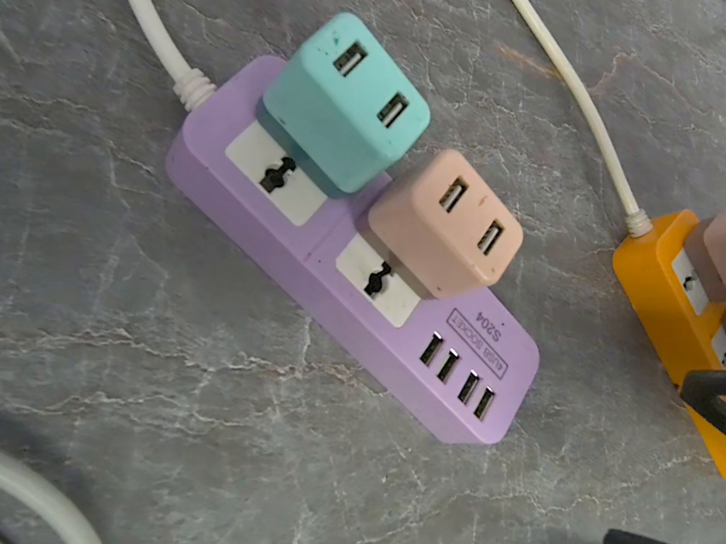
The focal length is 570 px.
**How far do you reckon point <6, 439> is from point <279, 134>? I need it in millimetres. Just the number.**
119

**I want to know how far point <365, 327> is from point <186, 431>. I need it in millimetres. Just the number.**
68

**Depth estimate for point <365, 327>, please. I need it in millimetres. Just the number.**
212

**What depth would a depth sensor at the camera report for point <279, 134>? I need it in millimetres. Just the number.**
208

**Estimate the distance from the camera to point <186, 431>. I need it in millimetres. Just the number.**
210

**Compared with point <544, 371>, is point <164, 57> closer to the camera?**
Yes.

**What's the straight distance from point <544, 371> over to point <411, 106>? I need it in millimetres. Just the number.**
159

**Guess how far point <6, 439> is from the lens. I need it in millimetres. Just the number.**
190

